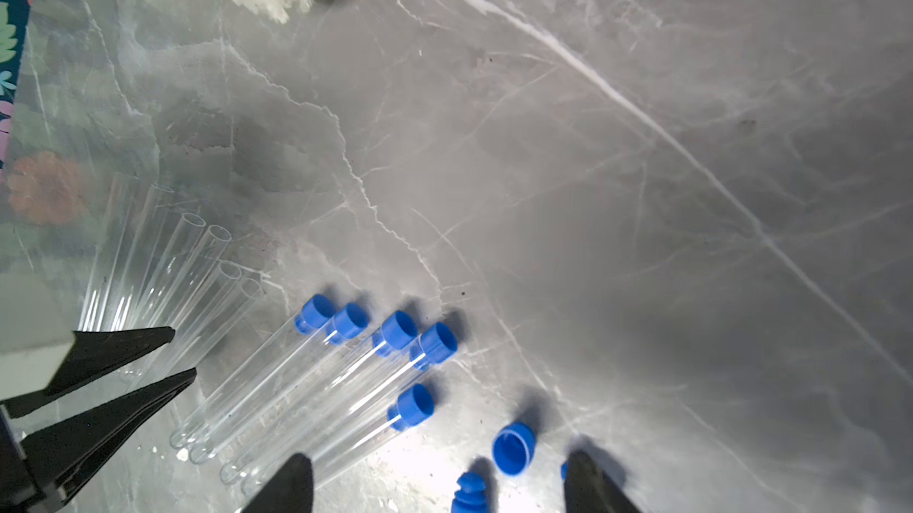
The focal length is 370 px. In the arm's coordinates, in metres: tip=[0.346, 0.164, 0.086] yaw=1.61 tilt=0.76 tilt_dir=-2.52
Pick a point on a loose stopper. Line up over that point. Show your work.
Loose stopper: at (468, 507)
Spot straight below the gripper: (509, 415)
Gap right in the picture ≈ -0.015 m
Gap up in the picture ≈ -0.034 m
Picture right, in the arm's axes = (cos(yaw), sin(yaw)) = (cos(1.61), sin(1.61)) = (-0.039, 0.999)
Picture up, in the arm's axes = (-sin(yaw), cos(yaw)) = (-0.999, -0.039)
Move = gap right × picture right + gap up × picture up = -0.015 × (-0.039, 0.999) + (-0.034) × (-0.999, -0.039) = (0.035, -0.014) m
Target = tip + move = (0.346, 0.164) + (0.035, -0.014) = (0.381, 0.150) m
Distance to move = √(0.035² + (-0.014)²) = 0.038 m
Lined up before moving (within 0.02 m)? 0.038 ≥ 0.02, so no
